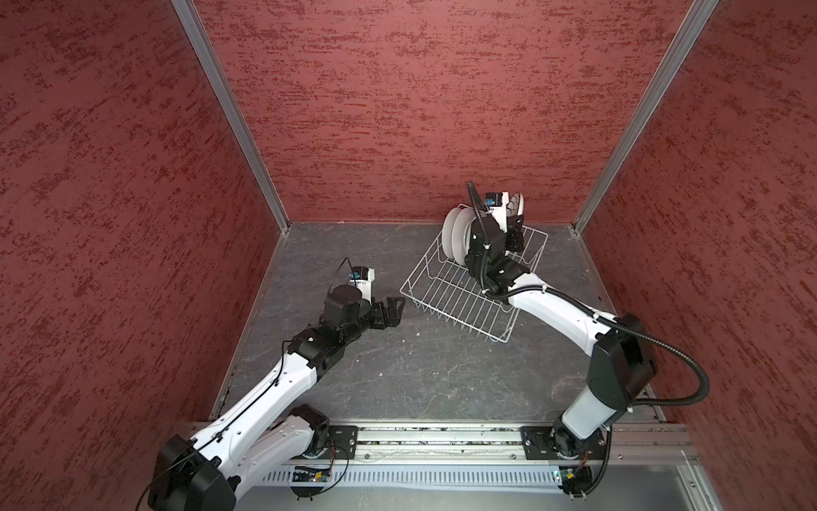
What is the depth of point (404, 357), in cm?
89.8
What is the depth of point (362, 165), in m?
1.06
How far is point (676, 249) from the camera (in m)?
0.81
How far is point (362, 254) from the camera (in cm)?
115.4
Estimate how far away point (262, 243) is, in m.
1.12
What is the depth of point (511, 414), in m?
0.80
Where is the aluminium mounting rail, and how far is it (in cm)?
(632, 442), 77.4 cm
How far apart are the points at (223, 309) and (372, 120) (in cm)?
71.1
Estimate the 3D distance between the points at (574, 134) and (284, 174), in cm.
99.9
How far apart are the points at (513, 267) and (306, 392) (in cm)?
63.8
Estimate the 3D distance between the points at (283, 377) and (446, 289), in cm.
60.8
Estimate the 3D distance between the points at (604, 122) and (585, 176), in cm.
20.5
